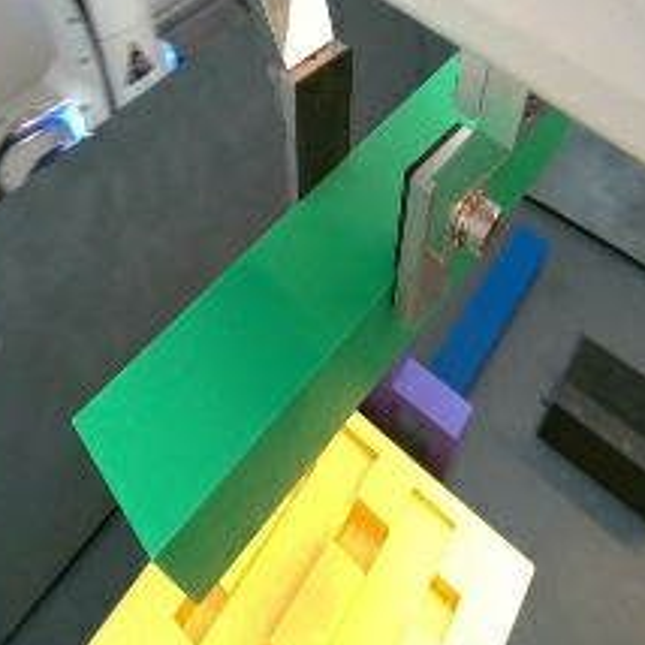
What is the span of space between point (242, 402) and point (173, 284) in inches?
13.74

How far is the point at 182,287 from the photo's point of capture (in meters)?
0.457

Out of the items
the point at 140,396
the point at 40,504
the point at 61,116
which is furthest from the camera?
the point at 61,116

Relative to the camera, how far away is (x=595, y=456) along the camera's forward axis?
0.408m

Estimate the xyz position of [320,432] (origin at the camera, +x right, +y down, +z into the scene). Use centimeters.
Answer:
(0.0, 2.6, 15.0)

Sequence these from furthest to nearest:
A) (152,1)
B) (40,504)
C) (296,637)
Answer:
(152,1) → (40,504) → (296,637)

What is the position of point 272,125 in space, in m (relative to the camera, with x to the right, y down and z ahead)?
(-0.054, -0.161, 0.519)

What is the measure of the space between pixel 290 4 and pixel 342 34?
19.26 inches

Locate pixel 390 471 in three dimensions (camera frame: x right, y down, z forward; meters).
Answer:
(0.055, 0.091, 0.378)

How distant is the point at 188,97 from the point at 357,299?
38.5cm

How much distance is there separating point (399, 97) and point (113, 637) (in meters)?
0.555

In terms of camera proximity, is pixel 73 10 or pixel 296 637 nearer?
pixel 296 637

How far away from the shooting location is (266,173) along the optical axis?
513 millimetres

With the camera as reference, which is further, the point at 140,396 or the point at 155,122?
the point at 155,122

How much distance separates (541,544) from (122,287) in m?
0.406

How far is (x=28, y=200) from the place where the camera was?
38.9cm

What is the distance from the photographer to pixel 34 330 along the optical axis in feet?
1.271

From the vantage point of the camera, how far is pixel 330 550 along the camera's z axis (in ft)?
1.147

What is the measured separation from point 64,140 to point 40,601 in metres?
0.430

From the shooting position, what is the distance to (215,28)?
891 mm

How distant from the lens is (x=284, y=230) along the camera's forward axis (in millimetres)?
154

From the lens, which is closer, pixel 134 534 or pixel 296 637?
pixel 296 637

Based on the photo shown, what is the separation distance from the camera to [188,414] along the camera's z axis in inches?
4.91
